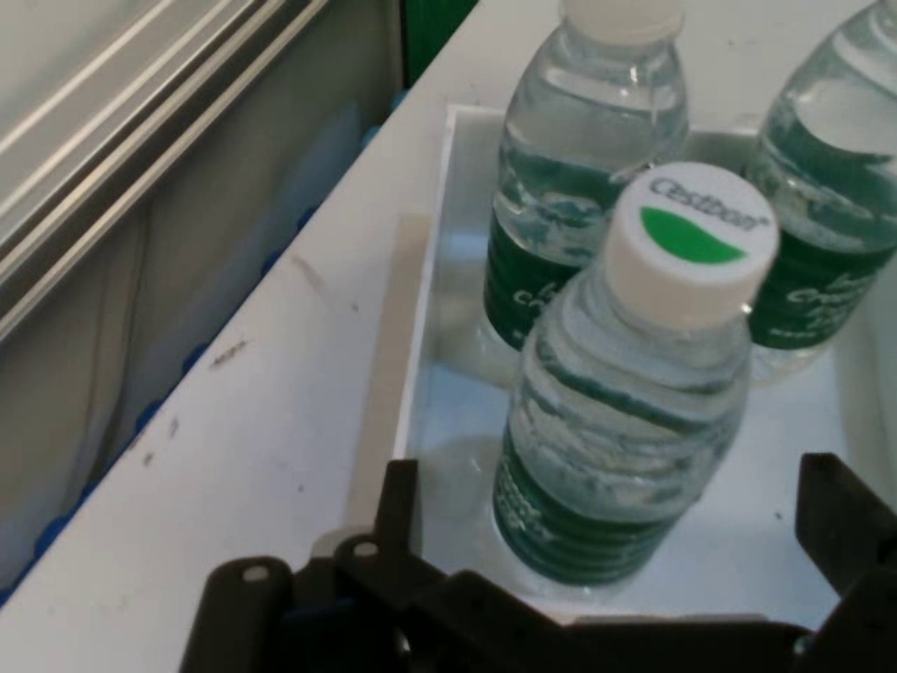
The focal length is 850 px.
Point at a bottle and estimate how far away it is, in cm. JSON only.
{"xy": [631, 396], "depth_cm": 19.7}
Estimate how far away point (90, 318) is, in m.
0.635
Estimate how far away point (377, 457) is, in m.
0.349
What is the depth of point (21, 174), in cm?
45.1
